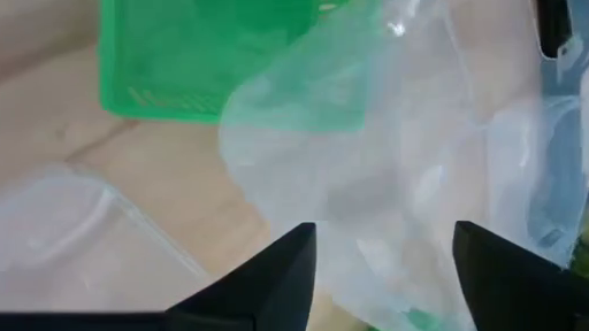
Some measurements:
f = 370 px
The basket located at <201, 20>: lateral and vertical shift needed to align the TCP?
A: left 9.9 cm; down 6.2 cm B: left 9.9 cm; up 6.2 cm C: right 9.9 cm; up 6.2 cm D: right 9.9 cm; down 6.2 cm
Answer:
B
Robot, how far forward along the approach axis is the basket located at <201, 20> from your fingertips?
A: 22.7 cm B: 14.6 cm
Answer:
B
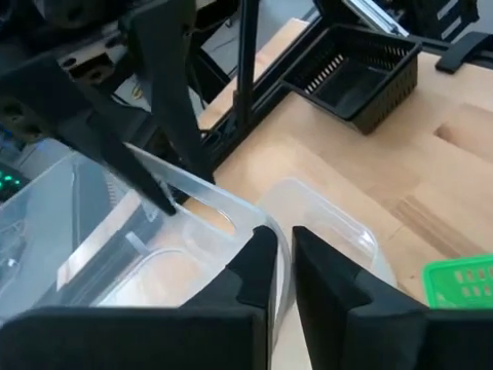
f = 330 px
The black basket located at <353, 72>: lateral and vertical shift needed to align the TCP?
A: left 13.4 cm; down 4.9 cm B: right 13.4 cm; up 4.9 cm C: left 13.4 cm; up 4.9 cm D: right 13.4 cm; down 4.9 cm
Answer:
B
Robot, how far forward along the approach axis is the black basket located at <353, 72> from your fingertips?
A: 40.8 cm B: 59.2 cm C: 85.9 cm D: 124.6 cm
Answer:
A
